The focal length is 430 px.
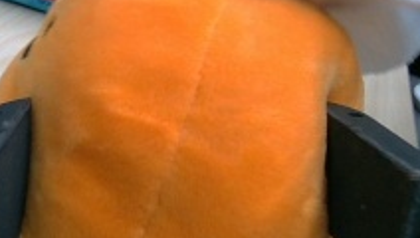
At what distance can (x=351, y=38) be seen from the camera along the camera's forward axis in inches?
4.39

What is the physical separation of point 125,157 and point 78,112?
0.040 feet

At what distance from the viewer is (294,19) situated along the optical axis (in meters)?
0.097

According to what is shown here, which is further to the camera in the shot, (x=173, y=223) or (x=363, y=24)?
(x=363, y=24)

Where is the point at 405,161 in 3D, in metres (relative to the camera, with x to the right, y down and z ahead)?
(0.030, 0.007, 0.075)

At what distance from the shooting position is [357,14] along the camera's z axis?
0.342ft

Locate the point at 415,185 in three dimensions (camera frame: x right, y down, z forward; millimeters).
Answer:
(30, 10, 71)

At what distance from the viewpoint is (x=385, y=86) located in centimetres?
33.9

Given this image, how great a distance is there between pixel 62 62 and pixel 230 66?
0.105ft

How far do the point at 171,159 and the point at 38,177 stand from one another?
27 mm

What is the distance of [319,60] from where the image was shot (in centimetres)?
8.7

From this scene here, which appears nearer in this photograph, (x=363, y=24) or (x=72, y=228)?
(x=72, y=228)

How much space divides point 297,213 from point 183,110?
27 mm

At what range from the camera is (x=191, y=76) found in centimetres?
7.6

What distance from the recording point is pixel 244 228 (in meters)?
0.075

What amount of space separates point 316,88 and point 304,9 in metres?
0.024

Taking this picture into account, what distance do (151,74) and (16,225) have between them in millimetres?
38

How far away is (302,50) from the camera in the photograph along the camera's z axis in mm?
84

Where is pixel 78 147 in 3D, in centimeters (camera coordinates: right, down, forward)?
(-2.4, 0.5, 7.4)

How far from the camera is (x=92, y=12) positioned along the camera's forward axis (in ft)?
0.264
